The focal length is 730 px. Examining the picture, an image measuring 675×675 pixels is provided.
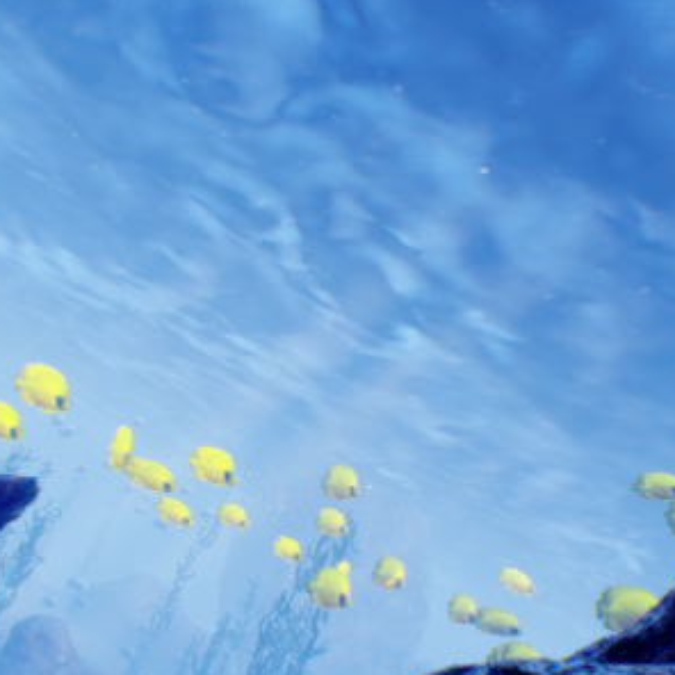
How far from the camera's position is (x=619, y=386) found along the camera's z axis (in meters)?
18.3

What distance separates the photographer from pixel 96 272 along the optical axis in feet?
87.0

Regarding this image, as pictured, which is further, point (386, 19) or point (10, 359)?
point (10, 359)

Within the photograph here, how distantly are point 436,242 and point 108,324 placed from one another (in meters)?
19.7

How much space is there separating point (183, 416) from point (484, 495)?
61.6 feet

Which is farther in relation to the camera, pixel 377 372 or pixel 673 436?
pixel 377 372

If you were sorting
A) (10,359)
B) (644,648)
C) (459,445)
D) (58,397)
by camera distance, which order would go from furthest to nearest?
(10,359) > (459,445) > (58,397) > (644,648)

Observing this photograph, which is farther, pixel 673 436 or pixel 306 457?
pixel 306 457

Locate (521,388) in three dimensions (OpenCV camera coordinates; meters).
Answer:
(4.92, 1.59, 20.59)

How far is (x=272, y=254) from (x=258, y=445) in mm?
20943

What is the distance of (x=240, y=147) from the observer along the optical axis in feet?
53.1

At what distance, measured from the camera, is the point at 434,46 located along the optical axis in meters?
12.0

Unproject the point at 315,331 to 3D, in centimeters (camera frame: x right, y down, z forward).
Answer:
(-76, 0, 2298)

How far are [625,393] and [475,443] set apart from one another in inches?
310

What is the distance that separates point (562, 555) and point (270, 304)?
1994 cm

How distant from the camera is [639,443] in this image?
2051cm

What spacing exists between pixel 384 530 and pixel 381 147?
24.8 metres

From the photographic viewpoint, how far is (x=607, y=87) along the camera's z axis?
11.4m

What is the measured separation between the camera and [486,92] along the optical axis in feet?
40.5

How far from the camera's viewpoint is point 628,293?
15140 mm

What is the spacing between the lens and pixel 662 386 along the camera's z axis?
1754cm

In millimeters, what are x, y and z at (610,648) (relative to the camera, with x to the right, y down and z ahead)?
(831, 965, 2198)

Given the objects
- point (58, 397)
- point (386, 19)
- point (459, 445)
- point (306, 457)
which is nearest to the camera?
point (58, 397)
